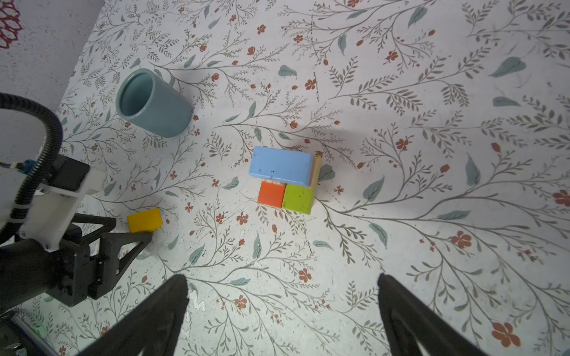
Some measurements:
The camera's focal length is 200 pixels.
### If the camera turned away from the cup by mistake, from which edge of the view would the cup leave, left or right?
a: right b: left
b: left

### For the cup to stay on its side of the gripper but get farther away, must it move right or left in the camera's view?
a: left b: right
a: left

### Were the photo printed and hung upside down on a wall, which of the green block located at x=298, y=199 or the cup would be seen nearer the floor?
a: the cup b: the green block
a: the cup

